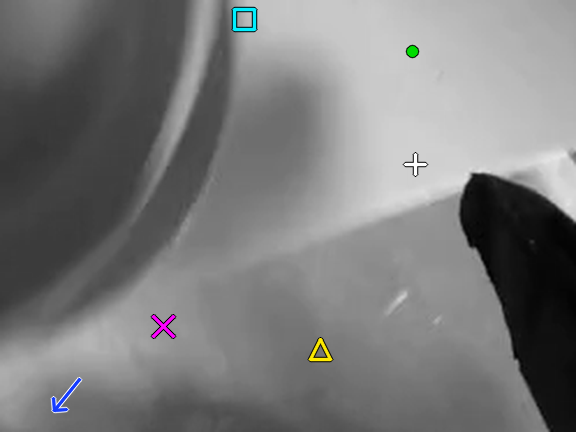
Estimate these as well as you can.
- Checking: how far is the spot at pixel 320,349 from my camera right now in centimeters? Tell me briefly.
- Maybe 62 centimetres.
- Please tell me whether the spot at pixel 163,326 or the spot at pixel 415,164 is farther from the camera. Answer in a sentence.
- The spot at pixel 163,326 is the more distant one.
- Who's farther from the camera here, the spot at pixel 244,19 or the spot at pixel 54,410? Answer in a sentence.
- The spot at pixel 54,410 is farther.
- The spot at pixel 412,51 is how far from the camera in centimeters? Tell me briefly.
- Roughly 19 centimetres.
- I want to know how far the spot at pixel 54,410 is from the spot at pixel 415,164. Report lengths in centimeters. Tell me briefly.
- Best guess: 52 centimetres.
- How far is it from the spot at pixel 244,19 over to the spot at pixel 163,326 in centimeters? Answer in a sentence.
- It comes to 46 centimetres.
